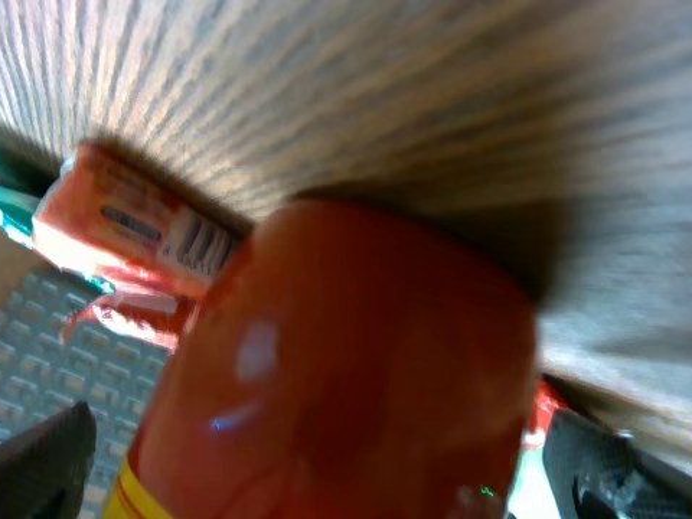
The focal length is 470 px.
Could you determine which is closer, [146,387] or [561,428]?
[561,428]

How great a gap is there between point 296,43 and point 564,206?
0.034 metres

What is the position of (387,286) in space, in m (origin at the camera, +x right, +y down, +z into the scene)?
(0.006, 0.004, 0.067)

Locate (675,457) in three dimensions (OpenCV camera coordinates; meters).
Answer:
(0.101, 0.061, 0.149)

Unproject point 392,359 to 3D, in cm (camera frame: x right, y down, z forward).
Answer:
(0.6, 1.4, 6.4)

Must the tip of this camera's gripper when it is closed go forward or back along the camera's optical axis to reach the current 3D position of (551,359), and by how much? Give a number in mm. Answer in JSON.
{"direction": "forward", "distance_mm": 18}

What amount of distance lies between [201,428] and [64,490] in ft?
0.120

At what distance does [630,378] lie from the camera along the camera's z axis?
3.88 inches

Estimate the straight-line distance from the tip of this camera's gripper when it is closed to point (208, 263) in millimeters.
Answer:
50

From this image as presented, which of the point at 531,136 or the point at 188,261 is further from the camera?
the point at 188,261

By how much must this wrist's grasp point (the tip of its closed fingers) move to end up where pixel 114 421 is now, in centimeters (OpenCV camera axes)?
(-23.0, 13.1, 36.7)

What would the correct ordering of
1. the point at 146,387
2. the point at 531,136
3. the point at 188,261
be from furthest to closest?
the point at 146,387 → the point at 188,261 → the point at 531,136

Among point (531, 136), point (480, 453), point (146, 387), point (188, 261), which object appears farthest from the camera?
point (146, 387)

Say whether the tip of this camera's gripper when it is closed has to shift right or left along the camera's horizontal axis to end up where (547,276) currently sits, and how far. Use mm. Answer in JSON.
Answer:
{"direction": "right", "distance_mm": 36}

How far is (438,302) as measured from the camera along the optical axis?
0.224ft

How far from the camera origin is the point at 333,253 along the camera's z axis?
2.73 inches

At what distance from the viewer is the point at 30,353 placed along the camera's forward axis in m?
0.427

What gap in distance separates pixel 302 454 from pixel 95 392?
1.565ft

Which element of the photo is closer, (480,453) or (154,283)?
(480,453)

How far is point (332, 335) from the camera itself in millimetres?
65

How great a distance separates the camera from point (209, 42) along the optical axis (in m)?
0.053

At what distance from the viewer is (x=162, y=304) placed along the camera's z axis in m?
0.120

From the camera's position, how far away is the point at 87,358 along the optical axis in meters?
0.453

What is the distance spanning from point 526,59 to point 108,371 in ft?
1.684

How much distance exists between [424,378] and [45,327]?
1.581 feet

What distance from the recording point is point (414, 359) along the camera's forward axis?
6.5cm

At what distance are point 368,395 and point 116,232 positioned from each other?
0.249 feet
